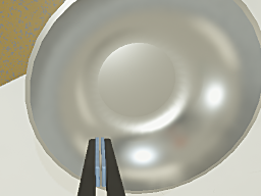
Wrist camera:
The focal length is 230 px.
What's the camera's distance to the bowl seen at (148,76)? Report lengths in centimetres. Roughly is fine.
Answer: That's 18 centimeters.
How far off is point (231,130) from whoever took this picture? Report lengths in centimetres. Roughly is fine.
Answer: Point (231,130) sits about 18 centimeters away.
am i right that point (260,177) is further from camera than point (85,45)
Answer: Yep
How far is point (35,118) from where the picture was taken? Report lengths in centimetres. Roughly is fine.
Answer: It's about 14 centimeters away.
